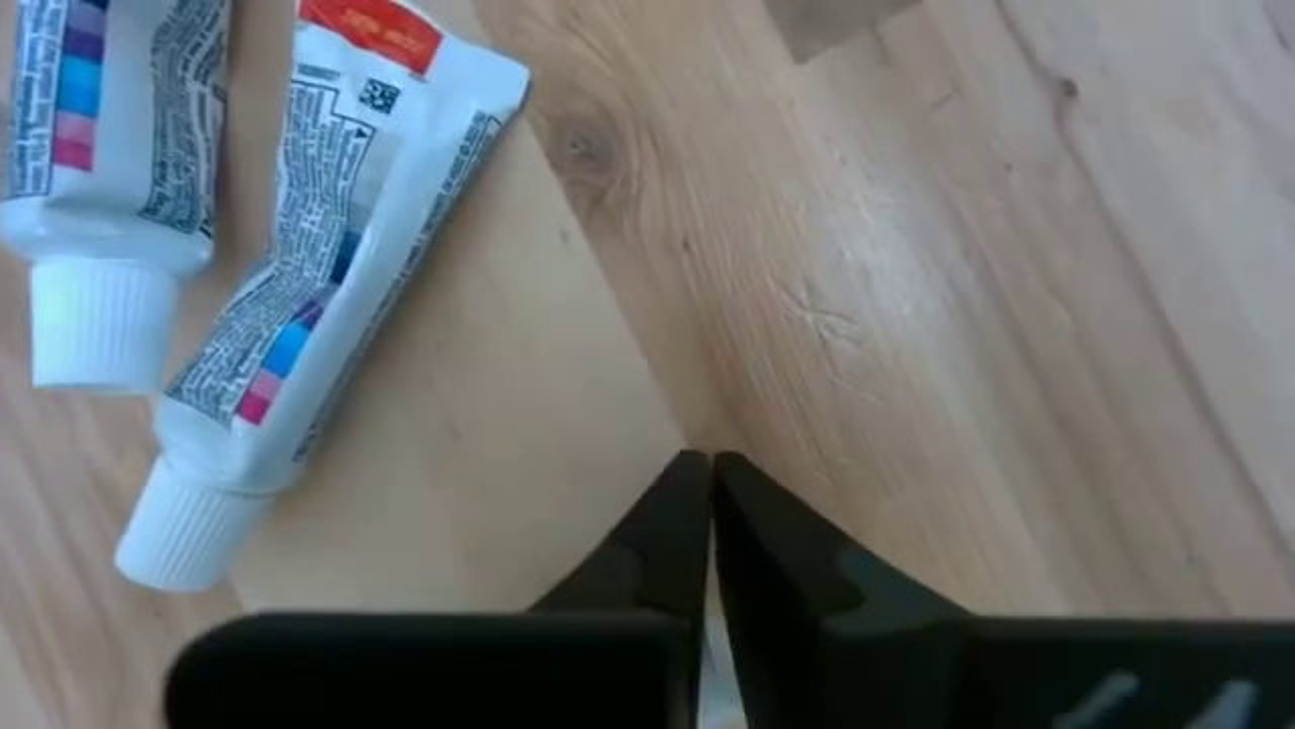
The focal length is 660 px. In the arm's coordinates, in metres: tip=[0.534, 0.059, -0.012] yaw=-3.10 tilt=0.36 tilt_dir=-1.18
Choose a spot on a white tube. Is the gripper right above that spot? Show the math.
White tube: pixel (401, 98)
Going straight down, the gripper lands at: (711, 480)
Gap right in the picture ≈ -0.045 m
Gap up in the picture ≈ 0.058 m
Picture right, in the arm's axes = (cos(yaw), sin(yaw)) = (cos(-3.10), sin(-3.10)) = (-0.999, -0.042)
Picture up, in the arm's axes = (-sin(yaw), cos(yaw)) = (0.042, -0.999)
Move = gap right · picture right + gap up · picture up = -0.045 · (-0.999, -0.042) + 0.058 · (0.042, -0.999) = (0.047, -0.056) m
New position = tip + move = (0.534, 0.059) + (0.047, -0.056) = (0.581, 0.003) m
Length of the move = √(0.047² + (-0.056)²) = 0.073 m
Lined up (within 0.02 m)? 0.073 ≥ 0.02, so no
